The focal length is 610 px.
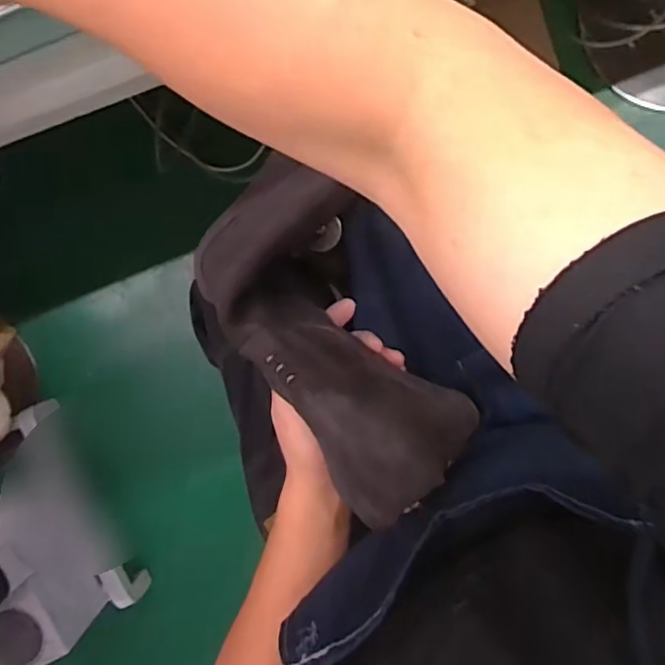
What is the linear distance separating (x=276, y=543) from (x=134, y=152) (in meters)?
1.007

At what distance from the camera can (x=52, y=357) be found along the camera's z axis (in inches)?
45.07

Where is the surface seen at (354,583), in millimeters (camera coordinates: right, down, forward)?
(13, 153, 368)

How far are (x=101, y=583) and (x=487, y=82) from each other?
1139 mm

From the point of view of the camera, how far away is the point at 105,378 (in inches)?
46.00

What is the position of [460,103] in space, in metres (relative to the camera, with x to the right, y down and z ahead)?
(0.042, -0.075, 0.197)

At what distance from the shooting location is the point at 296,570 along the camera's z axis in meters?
0.440

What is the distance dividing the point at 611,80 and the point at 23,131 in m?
1.022

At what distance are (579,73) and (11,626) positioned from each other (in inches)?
52.37

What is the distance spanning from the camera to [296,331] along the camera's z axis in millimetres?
396

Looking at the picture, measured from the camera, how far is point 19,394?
1117mm

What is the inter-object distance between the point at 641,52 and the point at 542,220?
1049 millimetres

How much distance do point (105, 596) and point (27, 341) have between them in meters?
0.482

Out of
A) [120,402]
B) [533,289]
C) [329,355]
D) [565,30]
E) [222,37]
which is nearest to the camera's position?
[533,289]

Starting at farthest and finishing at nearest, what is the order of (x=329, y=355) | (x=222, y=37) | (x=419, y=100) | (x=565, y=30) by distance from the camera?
(x=565, y=30) > (x=329, y=355) > (x=222, y=37) > (x=419, y=100)

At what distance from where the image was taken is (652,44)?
1.011 metres

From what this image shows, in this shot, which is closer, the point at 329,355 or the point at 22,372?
the point at 329,355

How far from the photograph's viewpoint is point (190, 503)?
120.0 centimetres

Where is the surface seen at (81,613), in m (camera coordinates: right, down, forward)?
(-0.420, 0.471, 1.013)

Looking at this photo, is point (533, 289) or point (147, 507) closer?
point (533, 289)

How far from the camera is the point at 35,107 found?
3.381 feet

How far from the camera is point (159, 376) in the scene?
1.193 m

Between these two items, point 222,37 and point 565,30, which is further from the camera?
point 565,30
